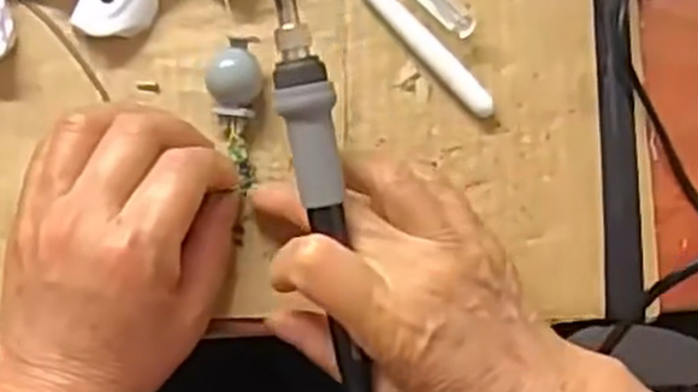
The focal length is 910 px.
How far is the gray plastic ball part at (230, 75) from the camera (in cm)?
39.3
